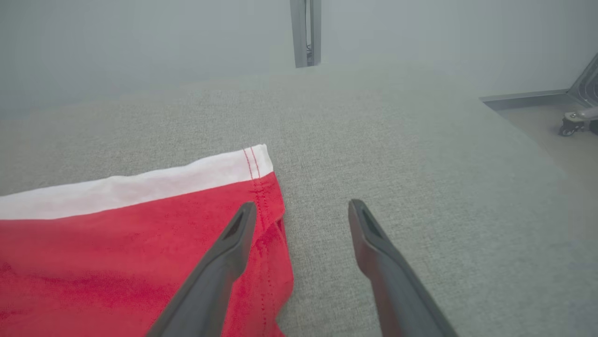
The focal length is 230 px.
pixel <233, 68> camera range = 55.3 cm.
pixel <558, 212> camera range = 14.1 cm.
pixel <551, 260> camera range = 12.2 cm.
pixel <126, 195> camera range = 15.0 cm.
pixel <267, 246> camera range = 13.3 cm.
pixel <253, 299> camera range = 11.6 cm.
